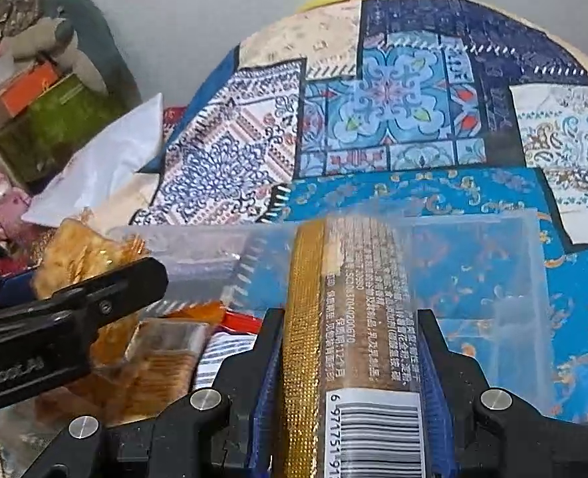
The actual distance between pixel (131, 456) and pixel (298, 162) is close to 38.7cm.
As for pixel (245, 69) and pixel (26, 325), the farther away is pixel (245, 69).
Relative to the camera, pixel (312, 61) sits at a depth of 45.5cm.
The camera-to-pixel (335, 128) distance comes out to 42.8cm.
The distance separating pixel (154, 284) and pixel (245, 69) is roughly 39.7cm.
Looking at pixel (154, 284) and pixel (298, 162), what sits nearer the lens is pixel (154, 284).
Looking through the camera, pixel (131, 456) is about 6.8cm away.
